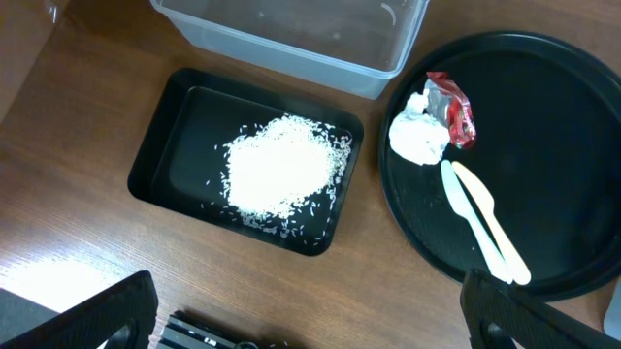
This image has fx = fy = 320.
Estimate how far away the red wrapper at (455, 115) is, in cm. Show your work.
Actual size ≈ 10.8 cm
Opposite edges: (427, 75), (474, 140)
Apparent size = sqrt((474 - 427)^2 + (140 - 75)^2) = 80 px
Depth = focal length * actual size / apparent size = 320 * 10.8 / 80 = 43.2 cm
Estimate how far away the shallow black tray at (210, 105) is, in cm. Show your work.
Actual size ≈ 27.2 cm
Opposite edges: (149, 125), (345, 190)
Apparent size = sqrt((345 - 149)^2 + (190 - 125)^2) = 206 px
Depth = focal length * actual size / apparent size = 320 * 27.2 / 206 = 42.3 cm
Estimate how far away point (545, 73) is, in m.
0.444
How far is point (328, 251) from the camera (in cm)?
41.2
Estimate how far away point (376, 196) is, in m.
0.423
